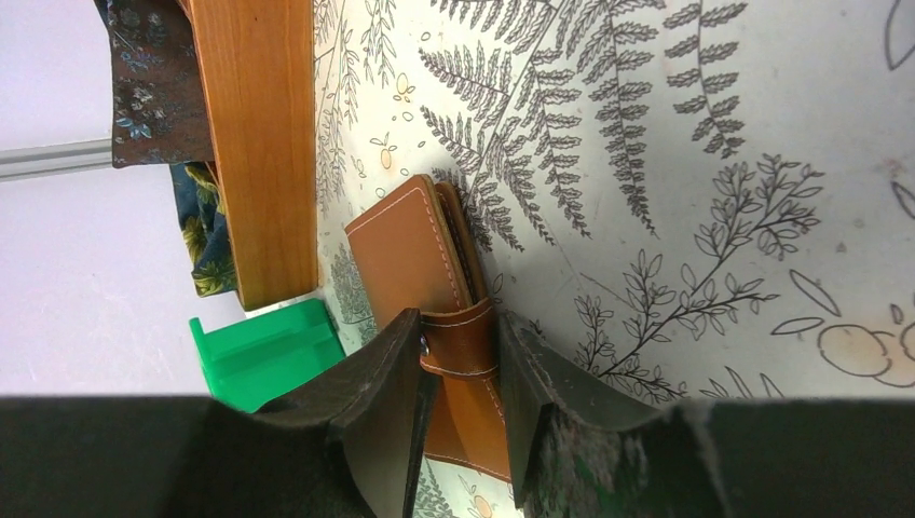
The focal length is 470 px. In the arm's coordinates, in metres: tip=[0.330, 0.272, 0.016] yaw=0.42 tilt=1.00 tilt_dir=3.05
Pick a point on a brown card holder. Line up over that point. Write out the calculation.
Brown card holder: pixel (411, 243)
Where the gripper would land: (459, 321)
Error right in the picture ~ -0.025 m
Error up in the picture ~ 0.019 m
Picture right, in the arm's axes = (cos(yaw), sin(yaw)) = (cos(0.42), sin(0.42)) = (0.913, 0.408)
Picture up, in the arm's axes = (-sin(yaw), cos(yaw)) = (-0.408, 0.913)
Move = error right * picture right + error up * picture up = -0.025 * (0.913, 0.408) + 0.019 * (-0.408, 0.913) = (-0.031, 0.007) m
New position = tip + move = (0.330, 0.272) + (-0.031, 0.007) = (0.299, 0.279) m
Length of the move = sqrt((-0.031)**2 + 0.007**2) = 0.032 m
Lined up to begin with (within 0.02 m)? 0.032 >= 0.02, so no
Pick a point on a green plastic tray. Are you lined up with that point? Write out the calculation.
Green plastic tray: pixel (274, 350)
Where the gripper would land: (459, 321)
Error right in the picture ~ -0.154 m
Error up in the picture ~ -0.089 m
Picture right, in the arm's axes = (cos(yaw), sin(yaw)) = (cos(0.42), sin(0.42)) = (0.913, 0.408)
Picture up, in the arm's axes = (-sin(yaw), cos(yaw)) = (-0.408, 0.913)
Move = error right * picture right + error up * picture up = -0.154 * (0.913, 0.408) + (-0.089) * (-0.408, 0.913) = (-0.104, -0.144) m
New position = tip + move = (0.330, 0.272) + (-0.104, -0.144) = (0.226, 0.128) m
Length of the move = sqrt((-0.104)**2 + (-0.144)**2) = 0.178 m
Lined up (within 0.02 m)? 0.178 >= 0.02, so no
